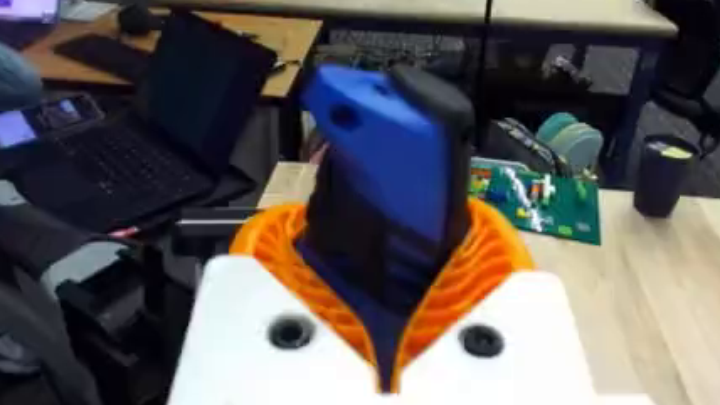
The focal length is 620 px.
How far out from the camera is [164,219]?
31.93 inches

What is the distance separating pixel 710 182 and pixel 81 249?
2.644 m

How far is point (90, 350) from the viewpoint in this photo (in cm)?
39.5

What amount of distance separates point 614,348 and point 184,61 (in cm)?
74.7

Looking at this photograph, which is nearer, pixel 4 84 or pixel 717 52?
pixel 4 84

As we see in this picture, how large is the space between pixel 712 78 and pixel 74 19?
82.58 inches

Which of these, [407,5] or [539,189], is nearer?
[539,189]

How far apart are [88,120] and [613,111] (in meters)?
1.772

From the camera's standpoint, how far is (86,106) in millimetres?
1050

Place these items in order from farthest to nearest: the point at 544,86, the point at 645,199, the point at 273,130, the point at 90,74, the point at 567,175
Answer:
the point at 544,86 → the point at 273,130 → the point at 90,74 → the point at 567,175 → the point at 645,199

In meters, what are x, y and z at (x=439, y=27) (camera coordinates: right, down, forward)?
(0.269, -0.591, 2.038)

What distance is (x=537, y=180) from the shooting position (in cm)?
90.6

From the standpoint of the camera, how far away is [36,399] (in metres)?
1.626

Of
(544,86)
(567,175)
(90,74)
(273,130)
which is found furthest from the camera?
(544,86)

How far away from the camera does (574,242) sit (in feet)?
2.610

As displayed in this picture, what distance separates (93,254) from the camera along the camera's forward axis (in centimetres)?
42.9

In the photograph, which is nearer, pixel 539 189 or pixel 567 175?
pixel 539 189

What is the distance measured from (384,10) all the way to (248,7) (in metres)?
0.462

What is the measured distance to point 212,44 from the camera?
94.6 centimetres

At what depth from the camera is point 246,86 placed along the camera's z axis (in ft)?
2.899

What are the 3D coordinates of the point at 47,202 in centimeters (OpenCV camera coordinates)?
(-42.2, -0.1, 84.1)

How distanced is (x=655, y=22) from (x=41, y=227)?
2067mm

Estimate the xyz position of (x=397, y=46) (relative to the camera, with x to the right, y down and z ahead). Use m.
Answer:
(0.190, -0.789, 3.049)
